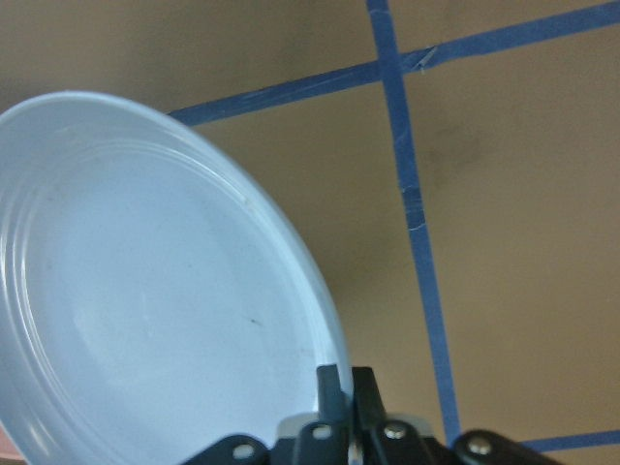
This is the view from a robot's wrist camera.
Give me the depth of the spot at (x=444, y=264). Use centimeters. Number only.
25
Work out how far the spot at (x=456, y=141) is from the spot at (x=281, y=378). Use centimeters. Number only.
14
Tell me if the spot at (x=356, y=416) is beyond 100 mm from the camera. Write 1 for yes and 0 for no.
1
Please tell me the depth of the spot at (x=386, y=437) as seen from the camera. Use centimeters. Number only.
11
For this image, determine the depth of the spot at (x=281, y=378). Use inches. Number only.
8
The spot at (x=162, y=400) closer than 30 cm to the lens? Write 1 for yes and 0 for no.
1
